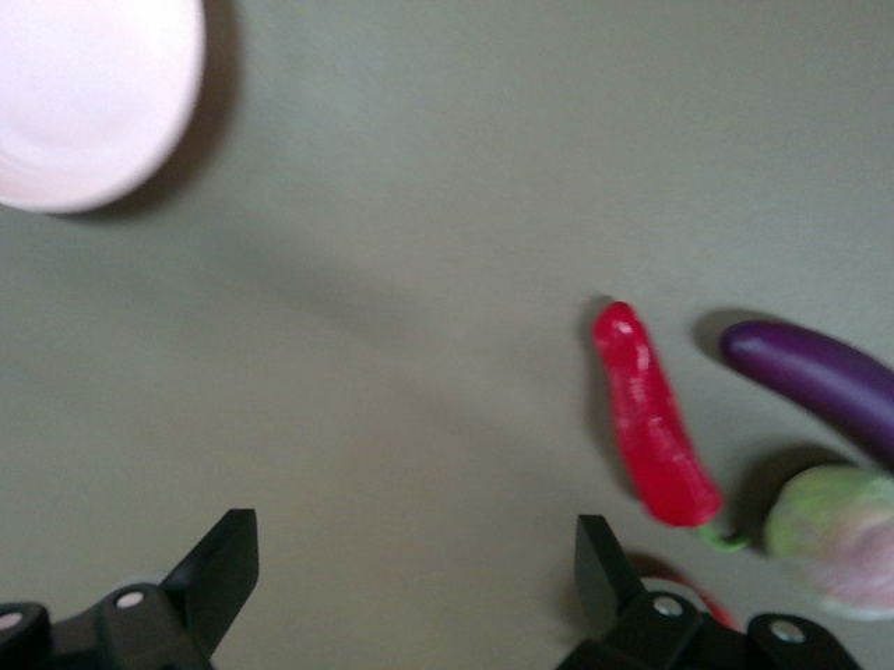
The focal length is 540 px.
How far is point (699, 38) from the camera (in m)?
0.277
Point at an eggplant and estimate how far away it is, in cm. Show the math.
Pixel: (812, 369)
Edges: (804, 407), (845, 344)
Size in pixels = √((845 − 804)² + (407 − 344)²) = 75 px
Real size ≈ 3.9 cm
Distance = focal length × real size ÷ size in pixels = 540 × 3.9 ÷ 75 = 28.1 cm
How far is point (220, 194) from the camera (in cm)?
31.6
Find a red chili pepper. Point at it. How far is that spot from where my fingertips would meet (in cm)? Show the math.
Where the fingertips would meet: pixel (417, 545), depth ≈ 16.4 cm
Red chili pepper: pixel (680, 496), depth ≈ 29.5 cm
Forward = object depth − fingertip depth = 29.5 − 16.4 = 13.1 cm
Right of the fingertips ≈ 13.6 cm
Down from the fingertips ≈ 2.3 cm
Straight-line distance = √(forward² + right² + down²) = √(13.1² + 13.6² + 2.3²) = 19.0 cm
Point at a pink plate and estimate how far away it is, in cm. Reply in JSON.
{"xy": [101, 76], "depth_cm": 30.1}
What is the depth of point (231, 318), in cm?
33.3
